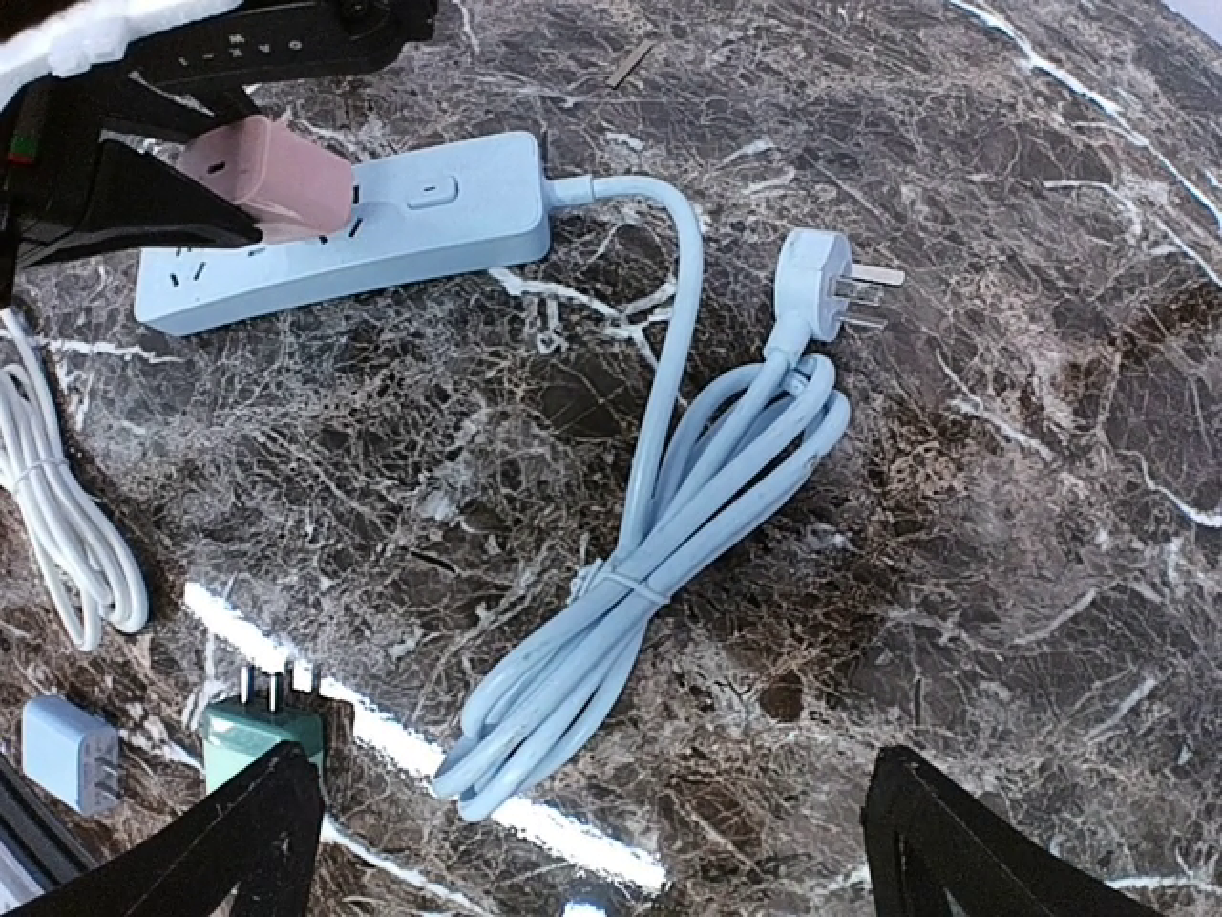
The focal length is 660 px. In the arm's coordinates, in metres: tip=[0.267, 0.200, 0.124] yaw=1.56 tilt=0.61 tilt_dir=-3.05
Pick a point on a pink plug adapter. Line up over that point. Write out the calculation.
Pink plug adapter: at (268, 176)
Going straight down, the gripper lands at: (618, 692)
Error right in the image ~ -0.094 m
Error up in the image ~ 0.140 m
Image right, in the arm's axes = (cos(yaw), sin(yaw)) = (cos(1.56), sin(1.56)) = (0.011, 1.000)
Image up, in the arm's axes = (-sin(yaw), cos(yaw)) = (-1.000, 0.011)
Move = error right * image right + error up * image up = -0.094 * (0.011, 1.000) + 0.140 * (-1.000, 0.011) = (-0.141, -0.092) m
Goal = tip + move = (0.267, 0.200) + (-0.141, -0.092) = (0.126, 0.108) m
Distance to move = sqrt((-0.141)**2 + (-0.092)**2) = 0.168 m
Lined up before moving (within 0.02 m)? 0.168 >= 0.02, so no
